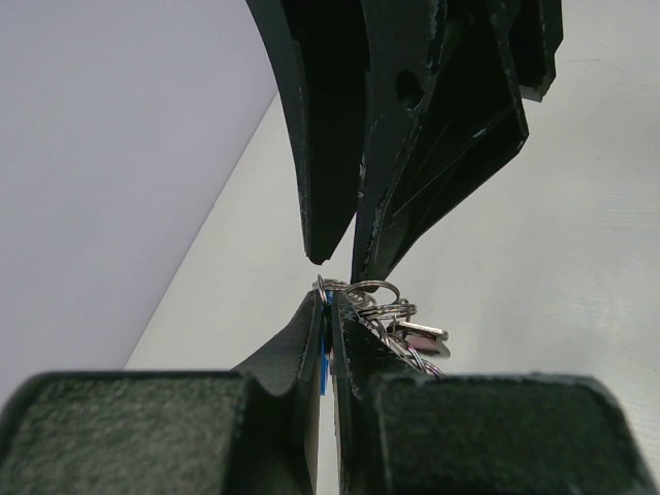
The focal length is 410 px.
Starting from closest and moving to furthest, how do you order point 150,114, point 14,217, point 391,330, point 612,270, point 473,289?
point 391,330 → point 612,270 → point 473,289 → point 14,217 → point 150,114

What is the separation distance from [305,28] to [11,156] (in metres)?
0.559

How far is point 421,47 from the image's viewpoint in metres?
0.091

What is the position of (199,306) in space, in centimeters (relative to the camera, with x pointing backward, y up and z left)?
(-63.5, -8.3, 20.9)

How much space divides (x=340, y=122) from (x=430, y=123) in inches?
1.28

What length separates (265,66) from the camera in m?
0.817

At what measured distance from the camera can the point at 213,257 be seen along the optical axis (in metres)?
0.679

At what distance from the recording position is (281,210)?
2.149ft

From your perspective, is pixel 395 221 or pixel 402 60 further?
pixel 395 221

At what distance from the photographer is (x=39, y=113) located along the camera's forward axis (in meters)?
0.523

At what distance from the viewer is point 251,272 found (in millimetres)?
618

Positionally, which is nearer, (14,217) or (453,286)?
(453,286)

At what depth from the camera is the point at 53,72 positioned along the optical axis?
1.735 ft

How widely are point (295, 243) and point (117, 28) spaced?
0.408 metres

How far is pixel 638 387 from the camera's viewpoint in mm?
330

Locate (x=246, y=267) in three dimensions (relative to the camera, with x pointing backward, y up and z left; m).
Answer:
(-0.629, -0.021, 0.133)

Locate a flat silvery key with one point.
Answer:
(421,333)

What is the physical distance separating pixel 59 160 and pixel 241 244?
0.908 feet
